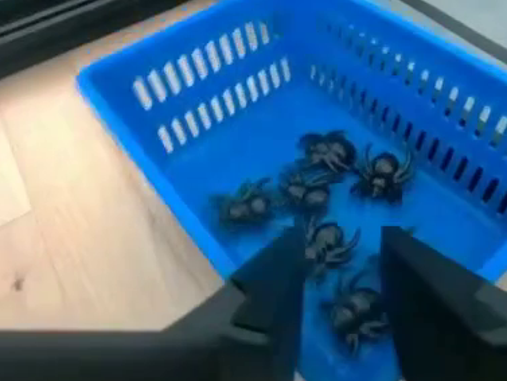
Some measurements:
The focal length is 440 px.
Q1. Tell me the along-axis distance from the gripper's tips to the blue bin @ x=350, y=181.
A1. around 0.083 m

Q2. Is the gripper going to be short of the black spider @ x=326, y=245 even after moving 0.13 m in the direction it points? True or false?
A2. false

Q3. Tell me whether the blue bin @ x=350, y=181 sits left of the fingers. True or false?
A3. false

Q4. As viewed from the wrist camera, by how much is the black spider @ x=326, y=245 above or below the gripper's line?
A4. 0.033 m down

